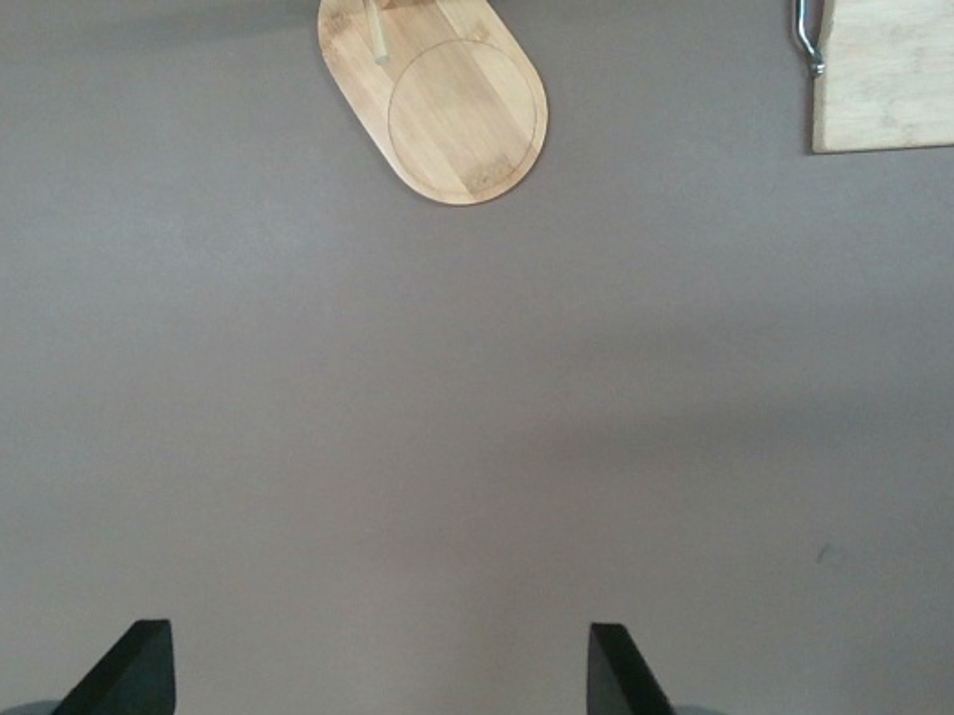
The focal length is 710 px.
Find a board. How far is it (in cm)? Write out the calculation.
Pixel: (452, 108)
Opposite edges: (361, 121), (502, 24)
Span in the image = sqrt((502 - 361)**2 + (121 - 24)**2) = 171 px
True span ~ 13.4 cm
Distance = focal length * true span / span in the image = 710 * 13.4 / 171 = 55.6 cm
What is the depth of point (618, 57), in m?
0.566
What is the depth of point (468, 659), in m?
0.666
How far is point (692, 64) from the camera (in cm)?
56.5
